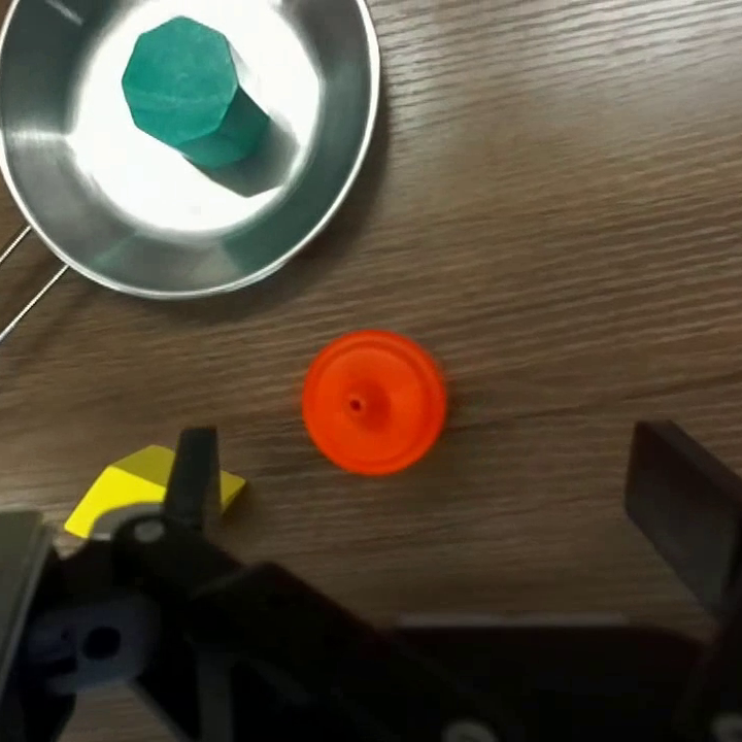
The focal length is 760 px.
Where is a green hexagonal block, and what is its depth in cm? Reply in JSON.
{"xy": [193, 106], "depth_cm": 23.8}
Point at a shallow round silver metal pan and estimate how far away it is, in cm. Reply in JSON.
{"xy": [170, 230], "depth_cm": 28.7}
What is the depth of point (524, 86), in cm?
26.2
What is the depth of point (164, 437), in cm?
29.9
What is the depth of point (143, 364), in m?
0.298
